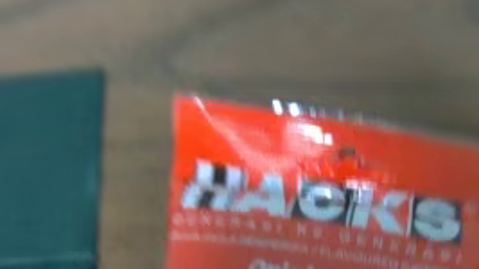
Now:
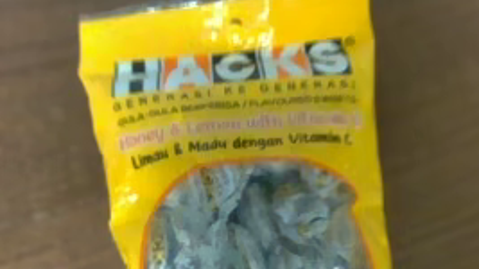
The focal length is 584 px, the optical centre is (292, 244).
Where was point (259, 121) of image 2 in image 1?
out of view
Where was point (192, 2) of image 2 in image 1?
out of view
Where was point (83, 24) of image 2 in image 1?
out of view
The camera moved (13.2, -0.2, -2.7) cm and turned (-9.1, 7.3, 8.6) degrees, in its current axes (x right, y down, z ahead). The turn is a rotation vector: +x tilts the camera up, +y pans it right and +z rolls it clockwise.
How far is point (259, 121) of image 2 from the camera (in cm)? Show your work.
In image 1: out of view, so can't triangulate
Depth by eye ≈ 20.6 cm
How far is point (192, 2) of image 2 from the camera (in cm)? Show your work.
In image 1: out of view, so can't triangulate
Depth by eye ≈ 22.7 cm
